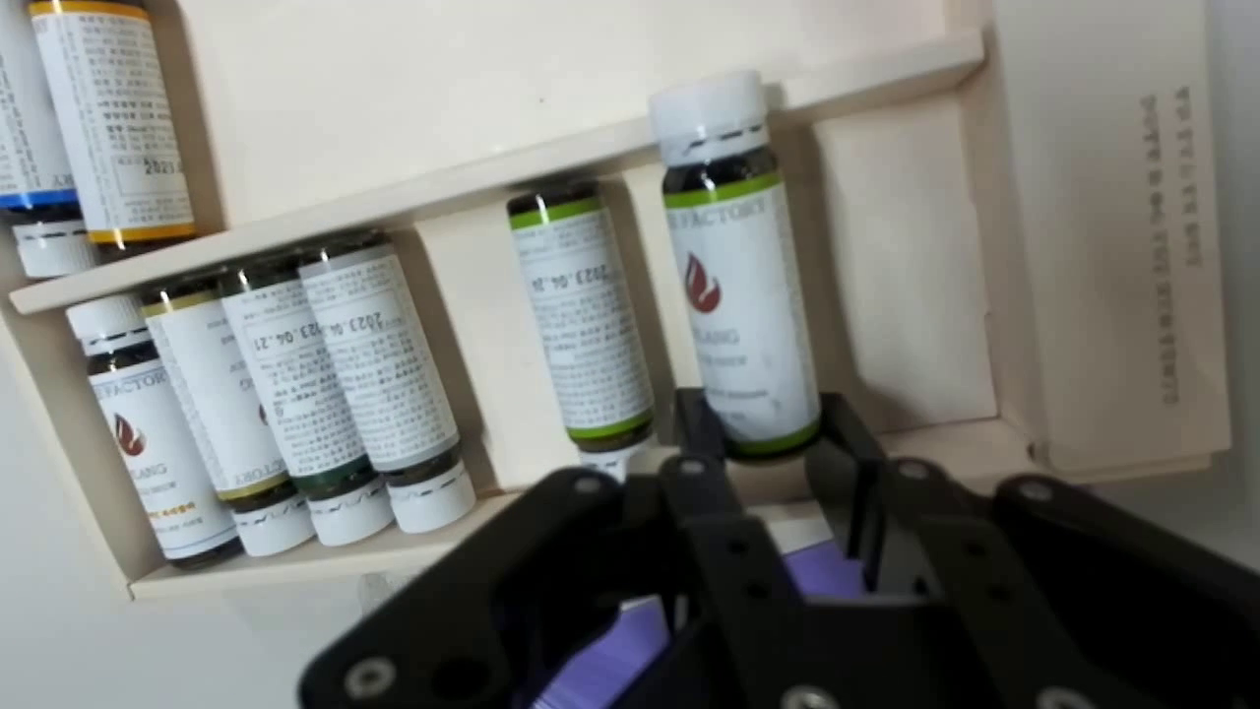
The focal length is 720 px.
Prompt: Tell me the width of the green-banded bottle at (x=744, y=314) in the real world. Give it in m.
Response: I'd put it at 0.024 m.

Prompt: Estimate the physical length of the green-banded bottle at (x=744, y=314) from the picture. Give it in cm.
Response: I'd guess 7.7 cm.

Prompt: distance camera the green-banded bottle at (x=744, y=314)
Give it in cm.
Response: I'd estimate 14.5 cm.

